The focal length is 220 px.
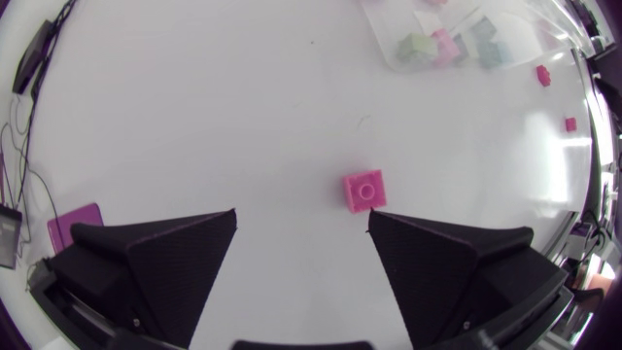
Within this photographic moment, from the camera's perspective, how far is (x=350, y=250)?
0.19 metres

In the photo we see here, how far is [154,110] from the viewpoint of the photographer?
197 mm

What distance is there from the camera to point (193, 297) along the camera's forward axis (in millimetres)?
63

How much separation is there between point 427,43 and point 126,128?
338 mm

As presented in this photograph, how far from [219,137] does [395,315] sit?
0.27 metres

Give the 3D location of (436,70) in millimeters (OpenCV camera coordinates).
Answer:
(153, -100, 202)

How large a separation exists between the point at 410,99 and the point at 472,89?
0.340ft

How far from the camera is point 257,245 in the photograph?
193 millimetres

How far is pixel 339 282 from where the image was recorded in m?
0.19

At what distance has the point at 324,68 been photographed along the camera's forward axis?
0.657ft

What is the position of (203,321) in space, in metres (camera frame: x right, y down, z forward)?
(-0.115, 0.191, 0.188)

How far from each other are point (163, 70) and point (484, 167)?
15.45 inches

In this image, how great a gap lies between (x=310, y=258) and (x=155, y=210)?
0.17 m

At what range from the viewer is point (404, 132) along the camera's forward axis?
0.20m

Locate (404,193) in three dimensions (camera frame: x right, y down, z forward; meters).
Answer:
(0.100, 0.034, 0.197)

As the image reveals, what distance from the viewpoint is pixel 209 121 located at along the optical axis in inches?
7.76

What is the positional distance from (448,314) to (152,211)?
0.26 metres

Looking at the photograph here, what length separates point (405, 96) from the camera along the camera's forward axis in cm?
20.1
